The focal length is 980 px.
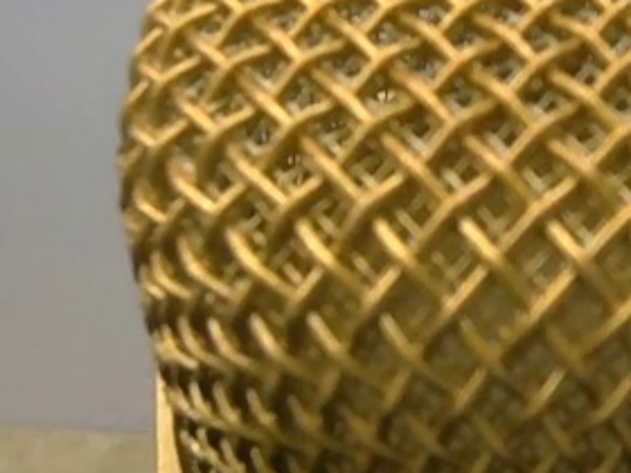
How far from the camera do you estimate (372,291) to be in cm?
6.1

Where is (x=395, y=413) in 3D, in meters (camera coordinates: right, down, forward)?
(0.005, 0.011, 0.061)

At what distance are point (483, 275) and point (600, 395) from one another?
1.0 cm

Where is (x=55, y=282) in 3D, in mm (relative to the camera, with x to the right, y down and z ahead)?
(-179, 30, 777)

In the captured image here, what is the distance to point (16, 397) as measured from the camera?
886mm

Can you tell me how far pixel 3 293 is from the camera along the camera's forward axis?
2.633 ft

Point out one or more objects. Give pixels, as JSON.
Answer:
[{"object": "gold microphone", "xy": [528, 192]}]

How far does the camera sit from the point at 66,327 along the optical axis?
0.81m

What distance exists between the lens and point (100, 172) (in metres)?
0.69

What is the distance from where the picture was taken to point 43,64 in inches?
25.32

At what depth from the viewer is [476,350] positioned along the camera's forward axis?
2.33 inches

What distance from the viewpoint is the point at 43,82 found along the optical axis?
0.65 metres
